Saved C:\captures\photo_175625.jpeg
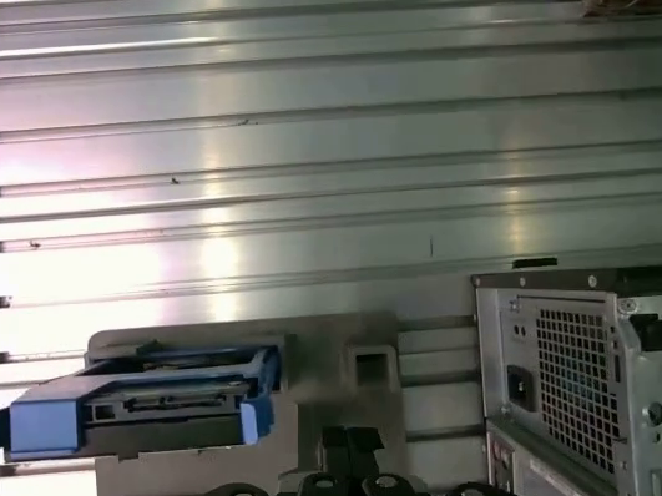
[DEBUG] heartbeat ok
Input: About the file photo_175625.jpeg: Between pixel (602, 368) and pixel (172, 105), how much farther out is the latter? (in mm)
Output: Approx. 131mm
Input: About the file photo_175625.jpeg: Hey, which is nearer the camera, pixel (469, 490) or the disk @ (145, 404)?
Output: Pixel (469, 490)
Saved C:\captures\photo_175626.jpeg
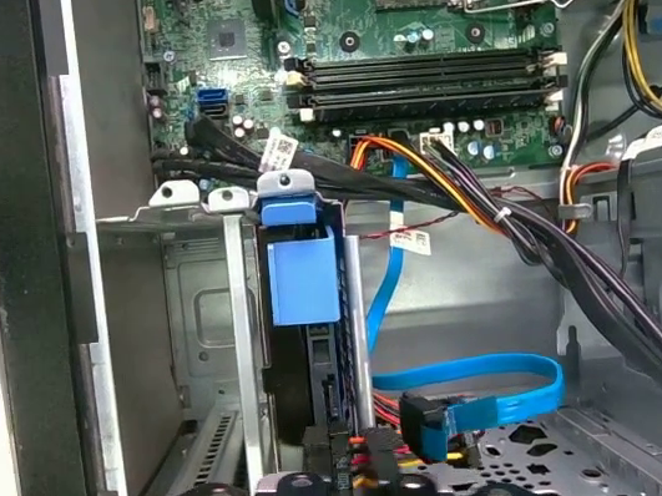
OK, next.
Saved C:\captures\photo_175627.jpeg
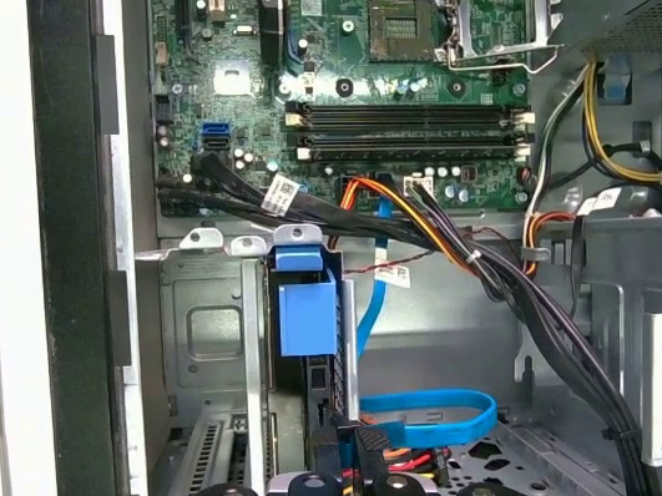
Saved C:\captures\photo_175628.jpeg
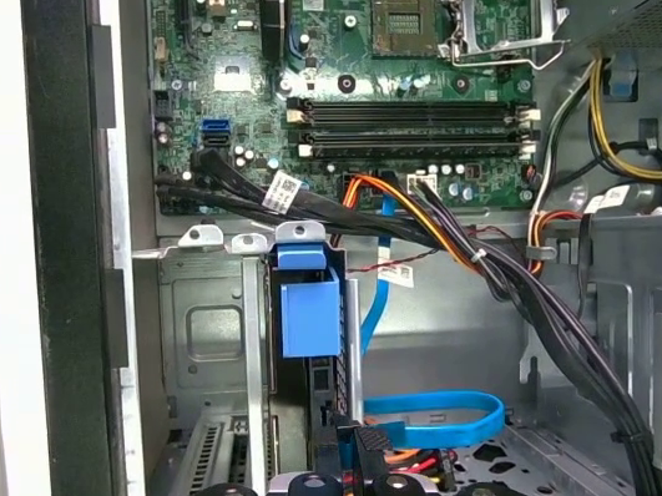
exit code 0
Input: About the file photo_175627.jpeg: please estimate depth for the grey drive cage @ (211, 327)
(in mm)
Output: Approx. 325mm
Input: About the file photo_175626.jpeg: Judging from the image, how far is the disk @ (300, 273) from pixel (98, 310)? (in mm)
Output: Approx. 60mm
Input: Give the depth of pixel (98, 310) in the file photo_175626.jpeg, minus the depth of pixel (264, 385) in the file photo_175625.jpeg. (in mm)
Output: -80mm
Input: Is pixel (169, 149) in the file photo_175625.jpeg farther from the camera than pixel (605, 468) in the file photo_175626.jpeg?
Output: Yes
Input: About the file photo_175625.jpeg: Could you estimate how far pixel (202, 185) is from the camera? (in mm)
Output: Approx. 358mm
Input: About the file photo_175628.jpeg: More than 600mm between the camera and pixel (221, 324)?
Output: No
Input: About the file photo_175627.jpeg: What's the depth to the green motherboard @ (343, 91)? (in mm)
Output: Approx. 320mm
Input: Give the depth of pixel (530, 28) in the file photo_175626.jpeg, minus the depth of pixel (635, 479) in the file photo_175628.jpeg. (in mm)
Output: 83mm
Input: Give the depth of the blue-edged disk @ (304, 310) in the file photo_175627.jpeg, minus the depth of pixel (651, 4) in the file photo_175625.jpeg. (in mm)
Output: -196mm
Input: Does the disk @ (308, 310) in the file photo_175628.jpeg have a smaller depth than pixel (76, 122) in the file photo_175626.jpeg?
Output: No
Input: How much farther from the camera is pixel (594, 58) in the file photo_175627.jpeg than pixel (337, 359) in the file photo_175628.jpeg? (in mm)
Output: 141mm
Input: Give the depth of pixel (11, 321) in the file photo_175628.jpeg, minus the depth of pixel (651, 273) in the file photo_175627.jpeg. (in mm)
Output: 71mm
